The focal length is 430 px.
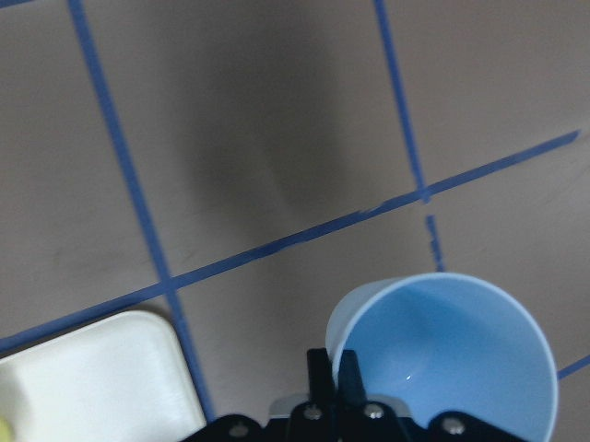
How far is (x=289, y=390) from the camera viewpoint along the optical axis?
0.41m

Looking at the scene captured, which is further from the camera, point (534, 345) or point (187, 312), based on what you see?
point (187, 312)

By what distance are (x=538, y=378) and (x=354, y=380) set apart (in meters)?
0.09

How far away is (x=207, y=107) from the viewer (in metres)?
0.37

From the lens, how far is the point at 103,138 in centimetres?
34.2

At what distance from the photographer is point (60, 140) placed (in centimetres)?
33.2

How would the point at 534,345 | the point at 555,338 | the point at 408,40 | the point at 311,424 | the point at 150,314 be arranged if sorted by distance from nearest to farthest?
the point at 311,424, the point at 534,345, the point at 150,314, the point at 408,40, the point at 555,338

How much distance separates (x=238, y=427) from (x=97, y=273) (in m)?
0.28

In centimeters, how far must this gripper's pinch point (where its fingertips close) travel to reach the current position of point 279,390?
26.6

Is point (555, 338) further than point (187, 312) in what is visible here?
Yes

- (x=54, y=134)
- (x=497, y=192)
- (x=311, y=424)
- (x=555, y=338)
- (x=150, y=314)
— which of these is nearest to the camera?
(x=311, y=424)

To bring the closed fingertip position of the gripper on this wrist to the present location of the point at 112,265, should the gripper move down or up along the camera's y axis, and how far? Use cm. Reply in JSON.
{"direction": "up", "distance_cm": 2.2}

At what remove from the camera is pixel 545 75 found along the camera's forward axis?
18.95 inches

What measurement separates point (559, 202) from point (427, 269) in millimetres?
193

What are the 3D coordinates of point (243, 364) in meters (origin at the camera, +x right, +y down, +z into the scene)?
(-0.049, 0.130, 0.391)

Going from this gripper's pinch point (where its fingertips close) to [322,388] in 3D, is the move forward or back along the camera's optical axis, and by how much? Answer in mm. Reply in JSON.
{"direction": "back", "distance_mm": 31}

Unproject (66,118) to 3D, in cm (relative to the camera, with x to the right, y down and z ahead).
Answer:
(-18.0, -8.2, 33.3)

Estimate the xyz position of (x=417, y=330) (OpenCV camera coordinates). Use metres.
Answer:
(0.060, 0.054, 0.215)

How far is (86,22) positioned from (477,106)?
377 mm

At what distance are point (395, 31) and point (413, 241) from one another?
20.9 cm

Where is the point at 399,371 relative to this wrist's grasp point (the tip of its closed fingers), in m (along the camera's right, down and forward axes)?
(0.039, 0.017, 0.053)

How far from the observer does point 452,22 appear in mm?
439

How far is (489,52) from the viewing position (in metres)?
0.46

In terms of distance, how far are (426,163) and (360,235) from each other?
103mm

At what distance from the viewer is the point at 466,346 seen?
0.20 meters

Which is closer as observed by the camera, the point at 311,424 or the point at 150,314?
the point at 311,424

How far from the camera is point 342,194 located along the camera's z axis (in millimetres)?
411
